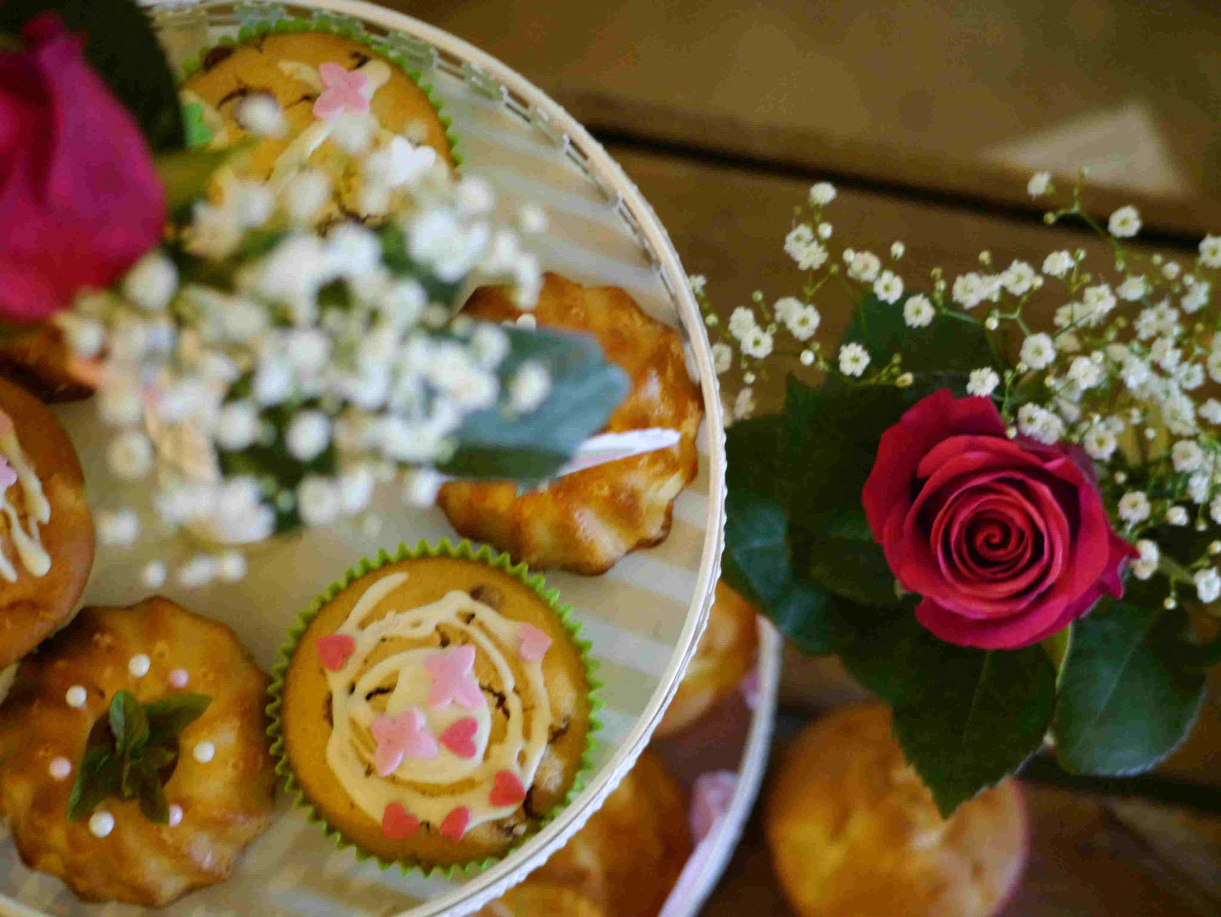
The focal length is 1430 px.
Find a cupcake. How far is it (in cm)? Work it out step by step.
Pixel: (434, 707)
Edges: (355, 846), (514, 568)
Span in the image = √((514 - 355)² + (846 - 568)²) = 320 px
Actual span ≈ 7.2 cm
Distance = focal length · actual span / span in the image = 1430 · 7.2 / 320 = 32.2 cm
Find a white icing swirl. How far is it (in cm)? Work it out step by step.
Pixel: (414, 690)
Edges: (377, 580), (482, 822)
Span in the image = √((482 - 377)² + (822 - 580)²) = 264 px
Actual span ≈ 5.9 cm
Distance = focal length · actual span / span in the image = 1430 · 5.9 / 264 = 32.0 cm
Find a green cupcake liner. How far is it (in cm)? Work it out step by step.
Pixel: (376, 566)
Edges: (308, 820), (542, 575)
Span in the image = √((542 - 308)² + (820 - 575)²) = 339 px
Actual span ≈ 7.9 cm
Distance = focal length · actual span / span in the image = 1430 · 7.9 / 339 = 33.3 cm
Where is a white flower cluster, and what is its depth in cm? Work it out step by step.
Pixel: (301, 347)
Edges: (108, 457), (536, 215)
Span in the image = √((536 - 108)² + (457 - 215)²) = 492 px
Actual span ≈ 7.6 cm
Distance = focal length · actual span / span in the image = 1430 · 7.6 / 492 = 22.1 cm
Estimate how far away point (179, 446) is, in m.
0.254
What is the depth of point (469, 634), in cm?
32.2
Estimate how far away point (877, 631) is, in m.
0.358
